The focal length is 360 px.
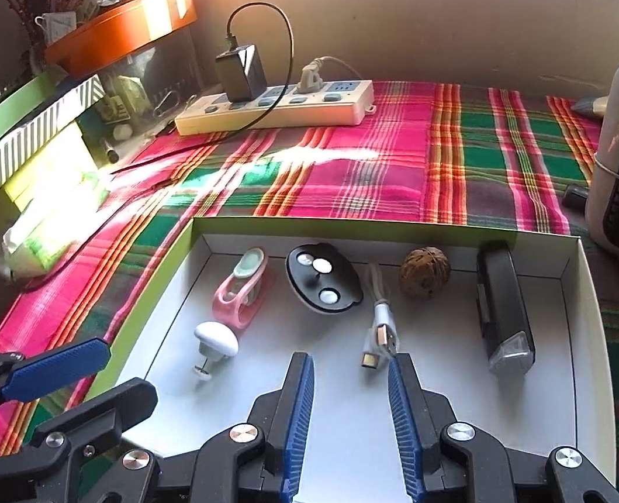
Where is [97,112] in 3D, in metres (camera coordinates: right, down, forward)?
(-0.380, -0.248, 0.525)

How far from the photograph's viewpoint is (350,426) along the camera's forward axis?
0.151 m

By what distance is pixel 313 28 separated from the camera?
1.563ft

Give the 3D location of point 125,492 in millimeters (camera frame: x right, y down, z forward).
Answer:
(-40, 48, 55)

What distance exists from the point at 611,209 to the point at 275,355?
0.211 meters

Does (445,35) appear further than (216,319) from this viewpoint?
Yes

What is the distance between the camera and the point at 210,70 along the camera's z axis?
0.573 m

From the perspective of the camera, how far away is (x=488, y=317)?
0.151m

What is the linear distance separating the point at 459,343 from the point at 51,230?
0.377 meters

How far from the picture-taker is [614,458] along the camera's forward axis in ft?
0.254

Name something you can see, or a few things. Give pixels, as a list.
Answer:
- cable (381,333)

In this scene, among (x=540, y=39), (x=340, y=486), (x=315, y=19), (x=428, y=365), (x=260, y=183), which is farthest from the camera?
(x=315, y=19)

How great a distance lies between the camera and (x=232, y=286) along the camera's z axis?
0.205 m

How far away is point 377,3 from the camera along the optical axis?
41.5 centimetres

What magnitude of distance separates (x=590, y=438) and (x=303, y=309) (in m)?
0.163

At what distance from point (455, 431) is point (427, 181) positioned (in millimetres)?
221

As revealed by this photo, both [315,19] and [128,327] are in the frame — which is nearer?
[128,327]

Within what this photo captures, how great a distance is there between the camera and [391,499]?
0.122 meters
